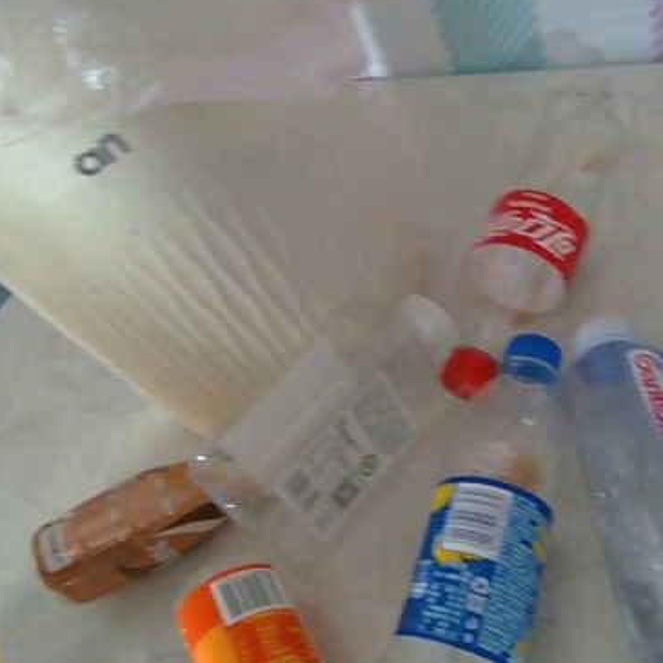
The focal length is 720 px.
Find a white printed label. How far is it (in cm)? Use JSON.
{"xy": [349, 456], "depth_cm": 38.5}
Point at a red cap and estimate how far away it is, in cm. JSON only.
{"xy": [471, 367], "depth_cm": 39.0}
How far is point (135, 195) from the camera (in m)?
0.31
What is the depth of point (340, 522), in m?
0.39
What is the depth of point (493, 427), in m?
0.36
